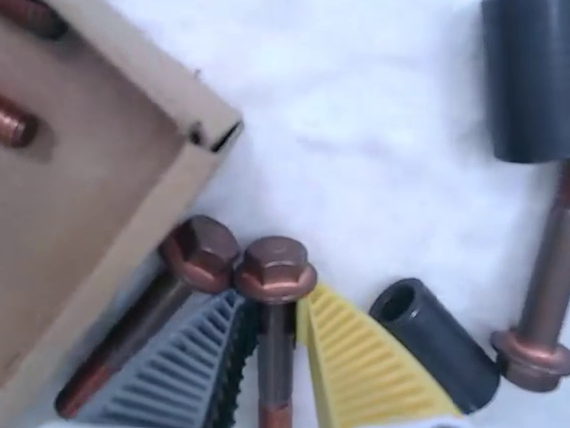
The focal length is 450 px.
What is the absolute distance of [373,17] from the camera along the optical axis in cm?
11.4

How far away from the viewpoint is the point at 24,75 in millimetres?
128

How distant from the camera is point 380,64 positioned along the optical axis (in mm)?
117

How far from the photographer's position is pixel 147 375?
0.092m

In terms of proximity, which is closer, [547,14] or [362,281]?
[547,14]

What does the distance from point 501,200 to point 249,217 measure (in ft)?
0.235

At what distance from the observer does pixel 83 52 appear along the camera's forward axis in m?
0.125

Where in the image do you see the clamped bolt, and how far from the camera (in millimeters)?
(274, 269), 115 millimeters

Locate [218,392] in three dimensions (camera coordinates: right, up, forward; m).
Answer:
(-0.013, -0.035, 0.091)

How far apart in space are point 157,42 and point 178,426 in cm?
9.5

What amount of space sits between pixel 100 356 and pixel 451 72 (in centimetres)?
13.4

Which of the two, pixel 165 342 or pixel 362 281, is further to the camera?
pixel 362 281

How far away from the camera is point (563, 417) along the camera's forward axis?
0.144m

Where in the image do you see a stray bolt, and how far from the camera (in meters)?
(199, 252), 0.126 meters

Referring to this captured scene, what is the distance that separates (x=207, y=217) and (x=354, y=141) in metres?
0.048

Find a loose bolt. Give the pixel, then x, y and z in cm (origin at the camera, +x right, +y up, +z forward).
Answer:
(558, 261), at (7.5, -1.3, 12.3)

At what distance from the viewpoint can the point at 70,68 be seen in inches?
4.98

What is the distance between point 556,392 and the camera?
0.142 m

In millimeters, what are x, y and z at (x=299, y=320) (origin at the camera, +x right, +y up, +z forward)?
(4, -28, 120)

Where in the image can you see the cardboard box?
(122, 80)
